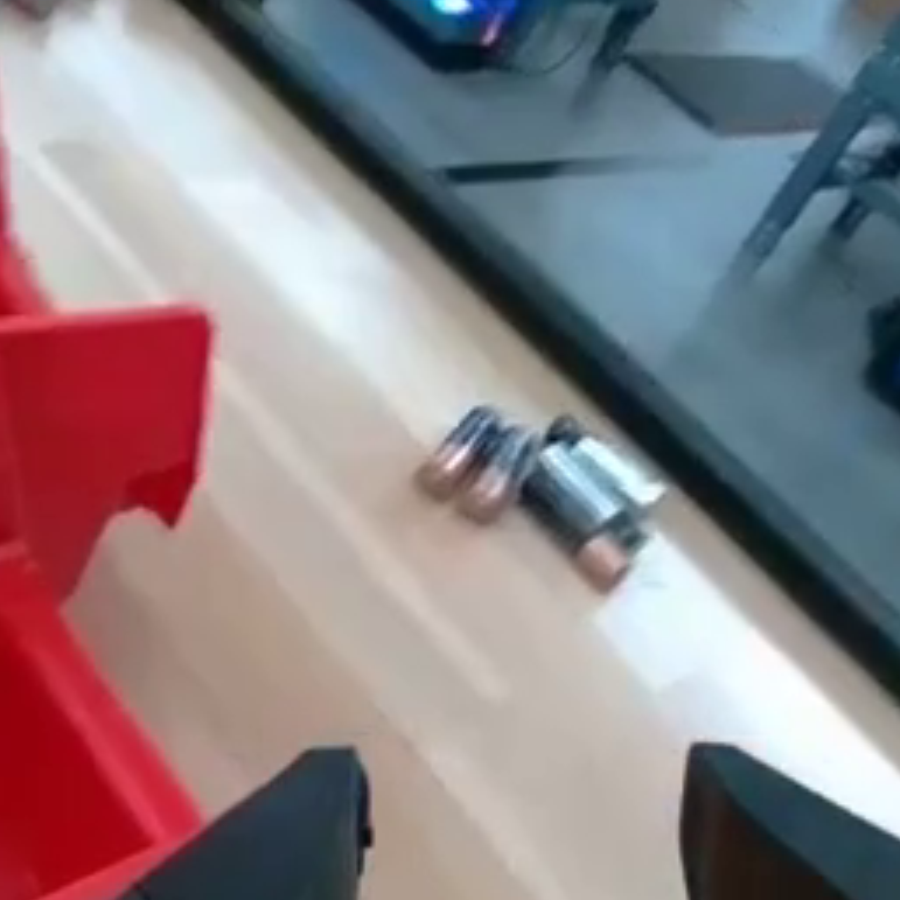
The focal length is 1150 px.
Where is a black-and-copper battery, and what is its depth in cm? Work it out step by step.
Position in the image: (576, 506)
Opposite edges: (532, 468), (631, 567)
Size in the image = sqrt((631 - 532)^2 + (567 - 468)^2) = 140 px
Actual size ≈ 5.1 cm
Distance from the camera = focal length * actual size / size in the image = 1150 * 5.1 / 140 = 41.9 cm
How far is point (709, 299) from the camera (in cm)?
279.4
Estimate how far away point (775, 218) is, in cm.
309.7
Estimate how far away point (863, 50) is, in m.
4.670
